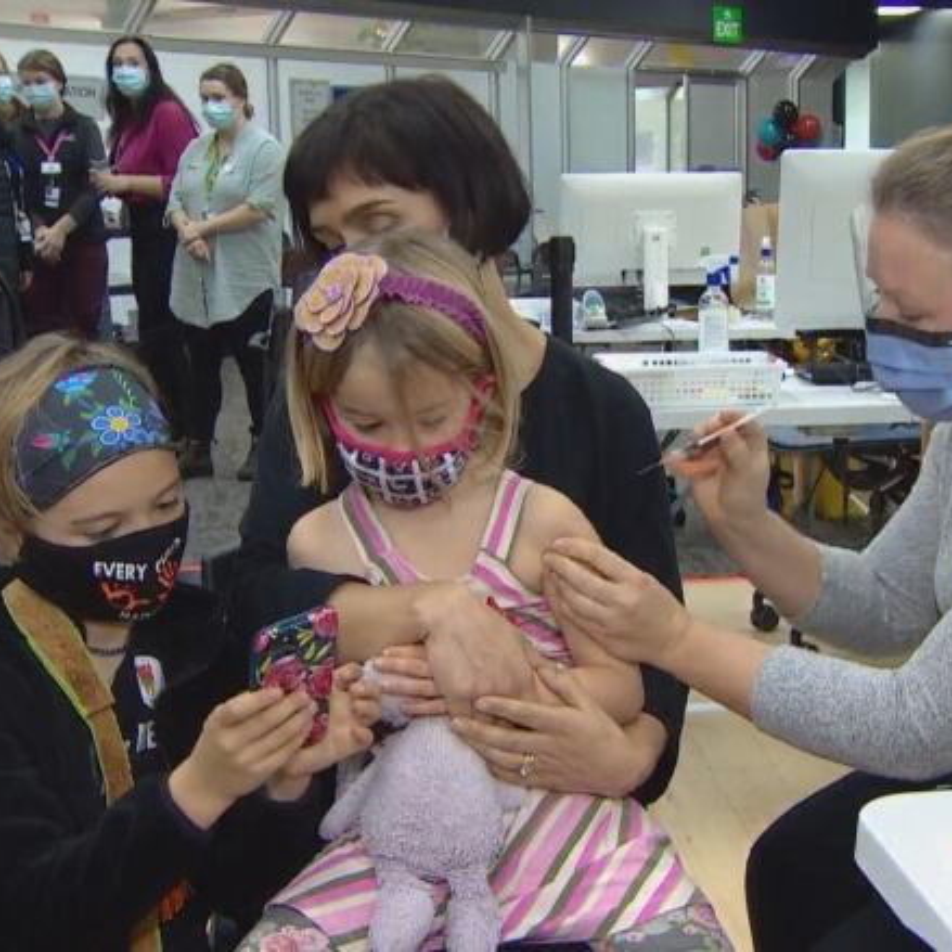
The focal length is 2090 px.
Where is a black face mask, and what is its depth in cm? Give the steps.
Pixel: (107, 573)
Edge pixels: (18, 577), (178, 564)
Size in the image = sqrt((178 - 18)**2 + (577 - 564)**2) = 161 px
Actual size ~ 12.7 cm
Depth = focal length * actual size / size in the image = 2090 * 12.7 / 161 = 164.9 cm
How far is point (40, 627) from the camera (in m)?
1.630
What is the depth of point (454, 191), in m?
1.840
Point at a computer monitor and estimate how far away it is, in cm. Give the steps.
Pixel: (822, 237)
Edge pixels: (814, 330), (829, 150)
Size in the image = sqrt((829 - 814)**2 + (330 - 150)**2) = 181 px
Actual size ~ 33.9 cm
Depth = focal length * actual size / size in the image = 2090 * 33.9 / 181 = 391.4 cm
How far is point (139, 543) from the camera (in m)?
1.649
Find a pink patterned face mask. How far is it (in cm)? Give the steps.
Pixel: (406, 462)
Edge pixels: (339, 458), (467, 462)
Size in the image = sqrt((467 - 339)**2 + (462 - 458)**2) = 128 px
Actual size ~ 10.4 cm
Depth = focal length * actual size / size in the image = 2090 * 10.4 / 128 = 169.8 cm
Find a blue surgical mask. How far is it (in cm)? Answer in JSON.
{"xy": [929, 369], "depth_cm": 182.8}
